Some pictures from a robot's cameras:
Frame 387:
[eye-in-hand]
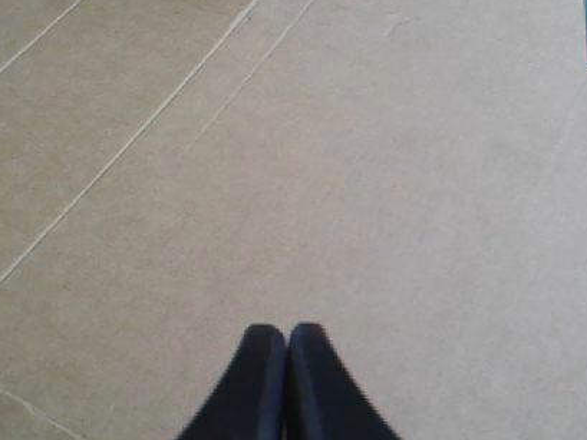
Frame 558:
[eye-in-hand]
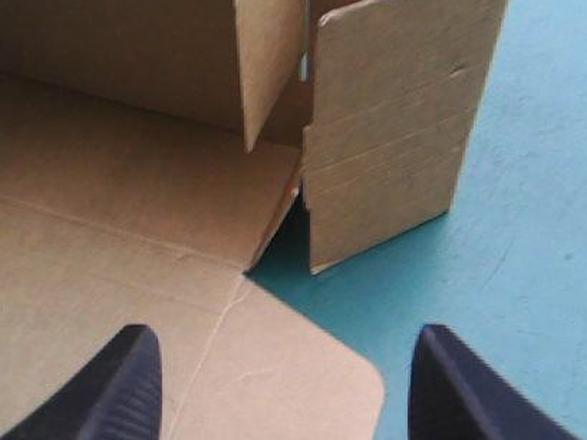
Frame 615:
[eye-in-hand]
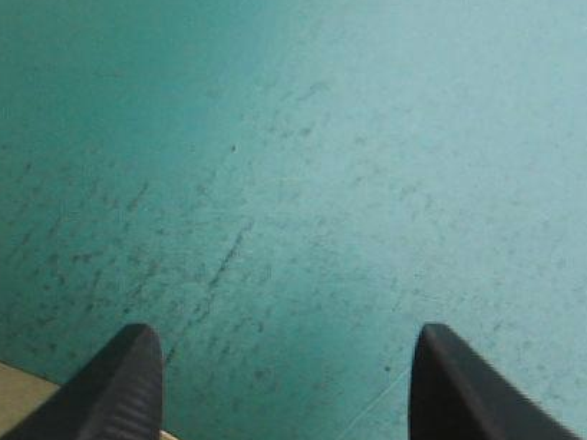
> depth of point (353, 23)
310 millimeters
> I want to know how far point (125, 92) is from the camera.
309 millimeters
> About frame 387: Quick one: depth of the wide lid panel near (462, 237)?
314 millimeters
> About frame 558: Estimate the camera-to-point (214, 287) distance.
416 millimeters
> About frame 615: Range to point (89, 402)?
92 millimeters
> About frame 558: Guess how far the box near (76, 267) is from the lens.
424 millimeters
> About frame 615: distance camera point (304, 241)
300 millimeters
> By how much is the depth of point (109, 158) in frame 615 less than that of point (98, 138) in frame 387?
50 millimeters
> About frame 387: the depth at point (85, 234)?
323 millimeters
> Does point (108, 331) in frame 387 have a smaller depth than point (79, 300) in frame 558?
yep
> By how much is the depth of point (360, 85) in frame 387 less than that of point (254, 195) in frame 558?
76 millimeters
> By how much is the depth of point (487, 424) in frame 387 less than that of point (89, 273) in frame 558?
155 millimeters
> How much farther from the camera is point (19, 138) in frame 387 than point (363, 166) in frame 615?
56 millimeters
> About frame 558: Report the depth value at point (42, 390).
386 millimeters
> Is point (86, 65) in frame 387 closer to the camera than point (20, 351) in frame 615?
nope
